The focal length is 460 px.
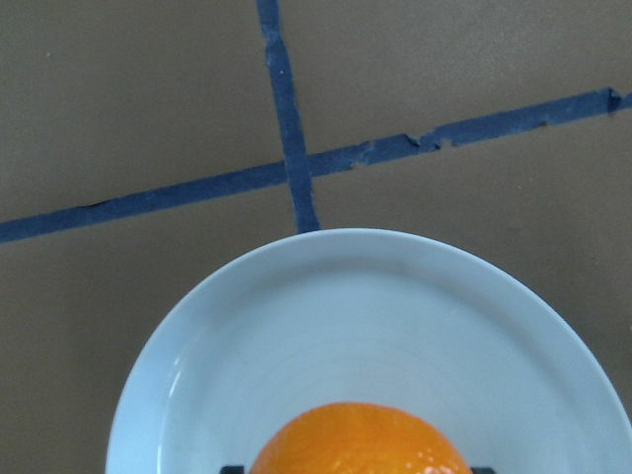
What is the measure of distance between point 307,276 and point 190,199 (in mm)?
65

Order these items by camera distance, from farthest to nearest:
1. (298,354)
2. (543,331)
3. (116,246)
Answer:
(116,246), (298,354), (543,331)

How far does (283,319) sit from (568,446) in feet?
0.37

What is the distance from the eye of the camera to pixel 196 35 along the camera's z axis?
21.0cm

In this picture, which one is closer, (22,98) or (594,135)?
(594,135)

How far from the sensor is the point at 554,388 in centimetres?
16.2

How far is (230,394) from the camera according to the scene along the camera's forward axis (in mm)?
187

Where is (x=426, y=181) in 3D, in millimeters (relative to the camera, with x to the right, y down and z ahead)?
(44, -22, 185)

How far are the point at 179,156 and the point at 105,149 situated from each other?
1.47 inches

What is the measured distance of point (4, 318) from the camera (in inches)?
8.34

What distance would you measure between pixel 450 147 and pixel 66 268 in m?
0.18

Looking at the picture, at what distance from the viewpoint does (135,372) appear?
178 mm

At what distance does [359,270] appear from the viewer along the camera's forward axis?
17.8 cm

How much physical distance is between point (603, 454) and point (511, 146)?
114mm

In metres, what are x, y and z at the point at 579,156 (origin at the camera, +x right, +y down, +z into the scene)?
(0.101, -0.030, 0.176)

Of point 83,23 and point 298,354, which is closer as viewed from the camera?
point 298,354

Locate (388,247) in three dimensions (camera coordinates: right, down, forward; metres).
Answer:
(0.026, 0.004, 0.169)

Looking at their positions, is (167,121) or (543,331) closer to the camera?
(543,331)

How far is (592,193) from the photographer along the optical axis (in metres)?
0.17

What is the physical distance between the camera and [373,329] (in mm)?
179

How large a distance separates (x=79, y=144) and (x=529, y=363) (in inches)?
8.45

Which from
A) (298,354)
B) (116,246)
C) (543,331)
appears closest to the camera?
(543,331)

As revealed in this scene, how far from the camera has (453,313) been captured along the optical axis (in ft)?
0.57
